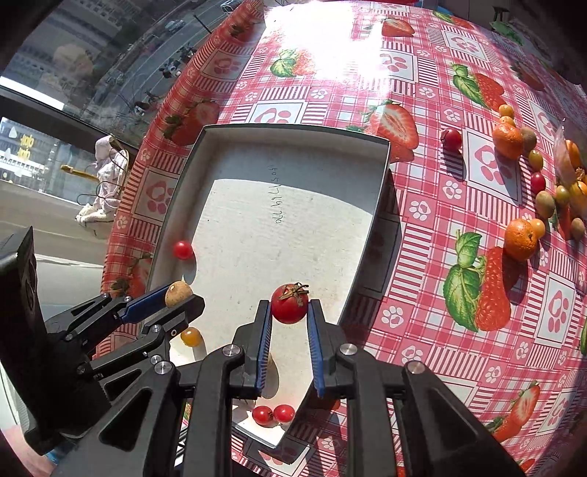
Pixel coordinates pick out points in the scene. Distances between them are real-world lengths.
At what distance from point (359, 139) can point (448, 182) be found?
0.091 m

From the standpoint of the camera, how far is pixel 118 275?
0.796ft

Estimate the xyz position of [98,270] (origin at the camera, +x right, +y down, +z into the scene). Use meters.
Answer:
(-0.885, 0.092, 0.780)

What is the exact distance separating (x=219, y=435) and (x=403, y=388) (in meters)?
0.061

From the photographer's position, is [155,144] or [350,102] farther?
[155,144]

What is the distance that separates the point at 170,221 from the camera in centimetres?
23.3

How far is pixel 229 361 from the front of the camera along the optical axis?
0.235 ft

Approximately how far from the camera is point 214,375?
63mm

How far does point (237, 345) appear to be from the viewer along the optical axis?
0.082 meters

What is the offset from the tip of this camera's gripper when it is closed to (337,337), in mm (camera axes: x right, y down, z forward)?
(20, 0, -41)

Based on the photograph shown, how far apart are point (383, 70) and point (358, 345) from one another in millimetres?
305

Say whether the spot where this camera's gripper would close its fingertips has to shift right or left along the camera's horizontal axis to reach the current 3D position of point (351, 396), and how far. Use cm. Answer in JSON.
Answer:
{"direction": "right", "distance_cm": 2.0}

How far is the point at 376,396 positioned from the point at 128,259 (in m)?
0.316

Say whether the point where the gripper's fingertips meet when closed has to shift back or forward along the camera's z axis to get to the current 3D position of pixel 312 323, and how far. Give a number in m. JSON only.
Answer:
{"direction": "back", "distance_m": 0.028}

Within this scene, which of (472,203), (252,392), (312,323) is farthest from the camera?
(472,203)

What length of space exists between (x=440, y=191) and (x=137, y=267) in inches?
14.36

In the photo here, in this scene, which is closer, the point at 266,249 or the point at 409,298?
the point at 409,298

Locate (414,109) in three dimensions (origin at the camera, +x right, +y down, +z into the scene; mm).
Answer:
(134, -150, 176)

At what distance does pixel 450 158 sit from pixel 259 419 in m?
0.314

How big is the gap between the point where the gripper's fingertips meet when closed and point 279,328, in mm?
77

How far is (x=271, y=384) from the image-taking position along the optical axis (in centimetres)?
19.4

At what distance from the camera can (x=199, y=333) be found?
0.222m

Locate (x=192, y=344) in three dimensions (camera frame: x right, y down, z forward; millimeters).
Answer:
(-103, 101, 213)

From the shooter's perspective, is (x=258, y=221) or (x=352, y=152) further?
(x=258, y=221)

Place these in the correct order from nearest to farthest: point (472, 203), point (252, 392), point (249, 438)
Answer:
1. point (252, 392)
2. point (472, 203)
3. point (249, 438)

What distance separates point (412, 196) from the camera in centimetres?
17.2

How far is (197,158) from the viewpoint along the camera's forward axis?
0.776 feet
